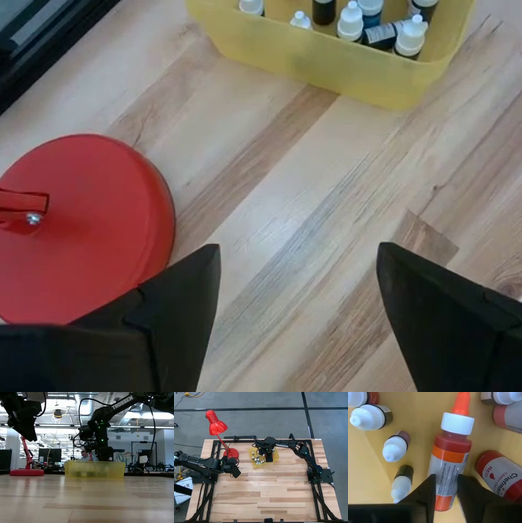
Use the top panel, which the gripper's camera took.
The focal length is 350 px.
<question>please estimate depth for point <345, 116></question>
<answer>10.3 inches.</answer>
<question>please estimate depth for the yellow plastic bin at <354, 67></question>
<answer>8.8 inches.</answer>
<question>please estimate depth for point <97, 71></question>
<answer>12.4 inches.</answer>
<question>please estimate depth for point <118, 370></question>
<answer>2.0 inches.</answer>
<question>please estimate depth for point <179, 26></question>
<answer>12.3 inches.</answer>
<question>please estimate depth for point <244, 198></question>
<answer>10.2 inches.</answer>
